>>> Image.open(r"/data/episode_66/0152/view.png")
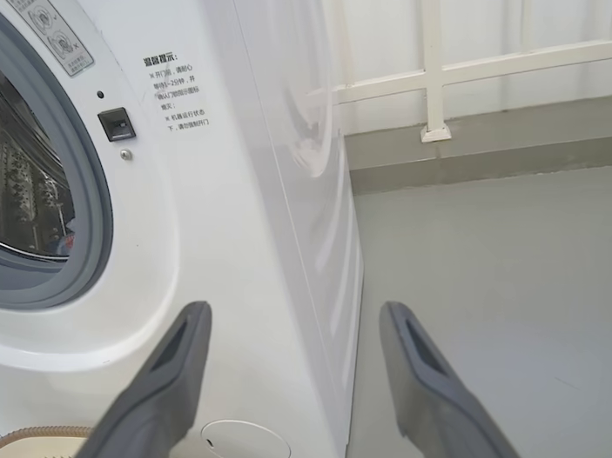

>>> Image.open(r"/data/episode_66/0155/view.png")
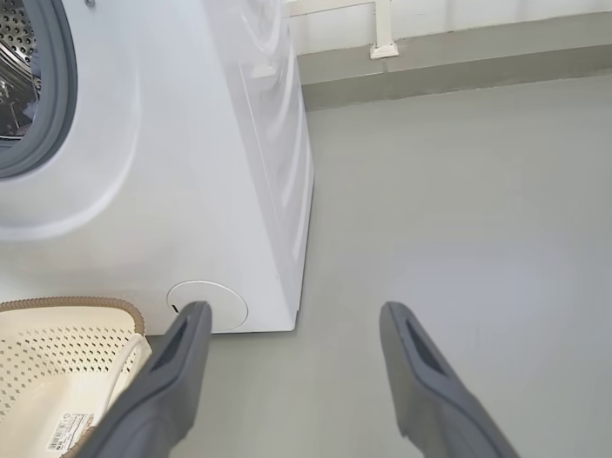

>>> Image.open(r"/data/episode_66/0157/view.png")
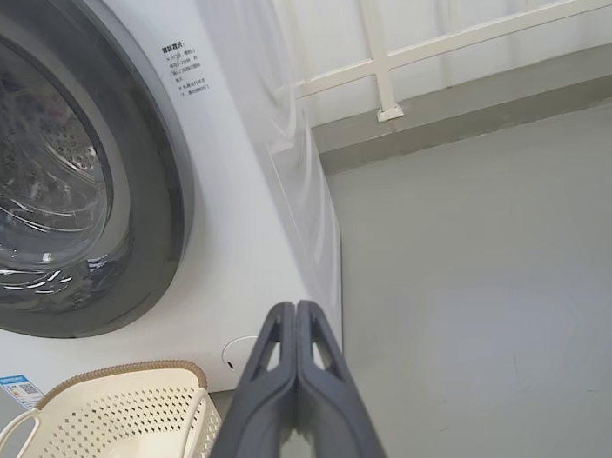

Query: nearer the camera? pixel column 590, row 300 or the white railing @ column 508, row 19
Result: Pixel column 590, row 300
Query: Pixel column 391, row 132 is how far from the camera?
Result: 44.9 inches
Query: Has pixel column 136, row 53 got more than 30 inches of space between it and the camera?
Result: No
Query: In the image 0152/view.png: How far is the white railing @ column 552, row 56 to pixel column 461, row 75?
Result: 7.2 inches
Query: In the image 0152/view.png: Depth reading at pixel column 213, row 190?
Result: 11.1 inches
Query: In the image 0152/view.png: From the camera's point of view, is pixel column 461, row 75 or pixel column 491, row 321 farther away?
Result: Pixel column 461, row 75
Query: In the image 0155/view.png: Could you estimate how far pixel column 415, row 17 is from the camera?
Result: 43.2 inches
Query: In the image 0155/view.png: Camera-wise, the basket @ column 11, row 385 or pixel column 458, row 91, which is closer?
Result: The basket @ column 11, row 385
